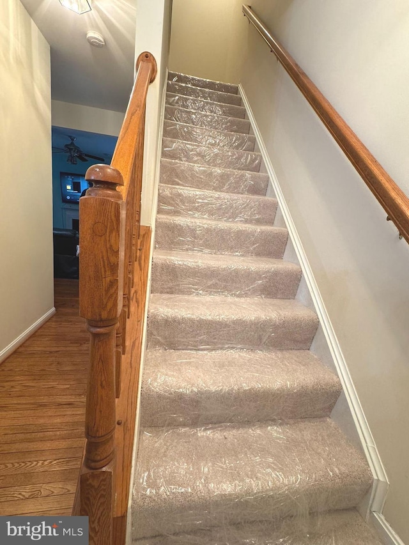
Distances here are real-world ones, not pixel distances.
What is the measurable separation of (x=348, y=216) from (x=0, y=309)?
7.64ft

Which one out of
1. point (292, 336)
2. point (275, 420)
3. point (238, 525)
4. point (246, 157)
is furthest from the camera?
point (246, 157)

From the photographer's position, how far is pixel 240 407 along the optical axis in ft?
3.32

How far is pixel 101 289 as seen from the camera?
1.50 ft

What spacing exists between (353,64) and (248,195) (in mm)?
908

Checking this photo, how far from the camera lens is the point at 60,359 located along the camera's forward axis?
207 centimetres

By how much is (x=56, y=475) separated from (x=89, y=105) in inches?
149

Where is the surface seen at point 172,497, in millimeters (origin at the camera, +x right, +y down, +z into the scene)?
(-95, 677, 758)

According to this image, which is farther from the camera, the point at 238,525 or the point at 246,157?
the point at 246,157

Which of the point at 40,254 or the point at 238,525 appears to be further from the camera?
the point at 40,254

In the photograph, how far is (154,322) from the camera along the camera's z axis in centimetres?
113

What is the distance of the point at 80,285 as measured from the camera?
1.49ft

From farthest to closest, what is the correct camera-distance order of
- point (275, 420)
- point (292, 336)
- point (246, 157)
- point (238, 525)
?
point (246, 157), point (292, 336), point (275, 420), point (238, 525)

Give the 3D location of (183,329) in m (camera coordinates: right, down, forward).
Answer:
(-0.10, 0.26, 1.15)

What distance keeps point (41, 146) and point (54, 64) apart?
873 millimetres

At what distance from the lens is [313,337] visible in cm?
129

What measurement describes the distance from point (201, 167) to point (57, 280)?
11.3 feet

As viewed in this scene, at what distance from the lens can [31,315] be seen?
235cm

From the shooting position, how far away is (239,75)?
9.56 feet

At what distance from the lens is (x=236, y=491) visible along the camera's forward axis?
31.2 inches

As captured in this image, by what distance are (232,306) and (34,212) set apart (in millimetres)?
2058

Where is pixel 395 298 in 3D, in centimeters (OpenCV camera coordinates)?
(69, 9, 91)

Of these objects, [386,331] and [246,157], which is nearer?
[386,331]
